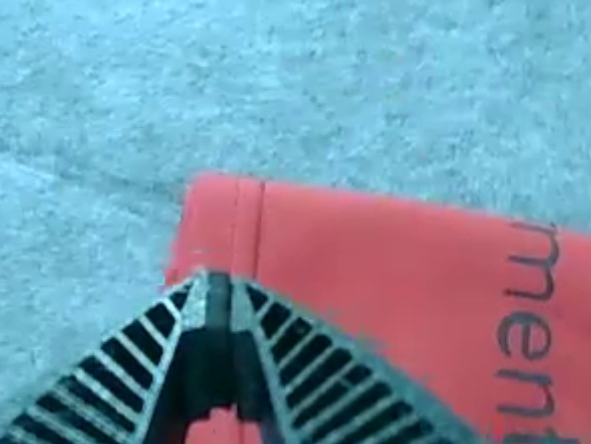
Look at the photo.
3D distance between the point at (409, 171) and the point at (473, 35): 5.3cm
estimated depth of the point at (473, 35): 27.3cm
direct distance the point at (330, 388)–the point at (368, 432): 0.7cm
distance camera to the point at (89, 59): 26.9cm
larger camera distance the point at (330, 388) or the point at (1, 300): The point at (1, 300)
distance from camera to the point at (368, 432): 9.6cm
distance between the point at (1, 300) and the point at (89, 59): 7.8cm
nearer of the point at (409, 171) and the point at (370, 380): The point at (370, 380)
